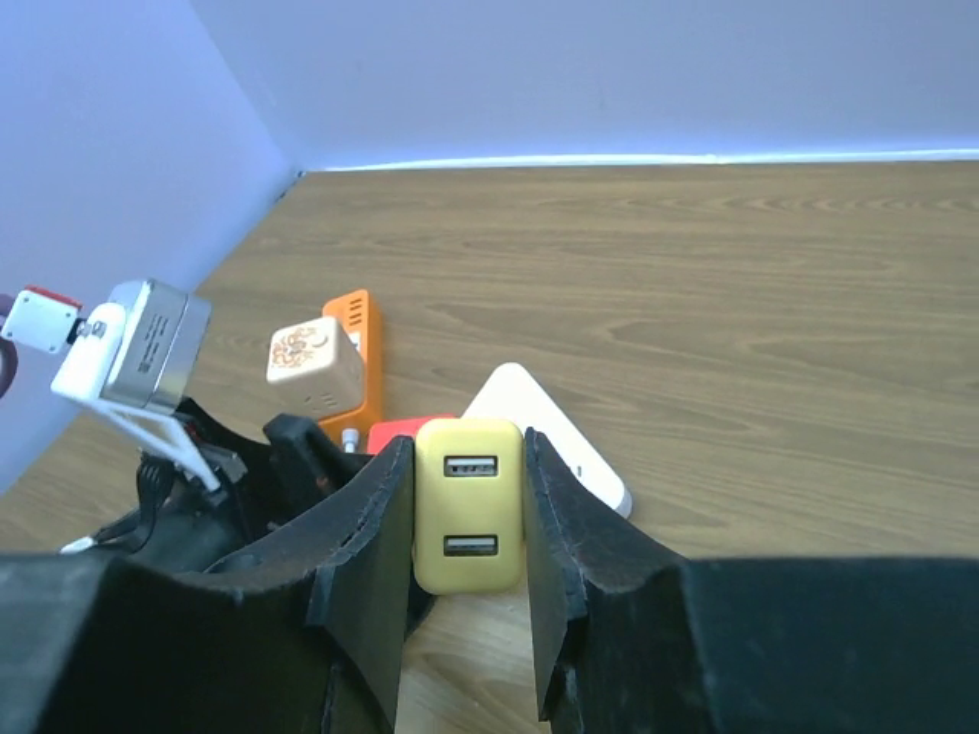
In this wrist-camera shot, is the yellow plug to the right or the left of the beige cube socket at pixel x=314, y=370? right
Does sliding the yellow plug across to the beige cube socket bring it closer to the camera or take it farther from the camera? farther
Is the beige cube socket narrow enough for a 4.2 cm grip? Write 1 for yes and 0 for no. 0
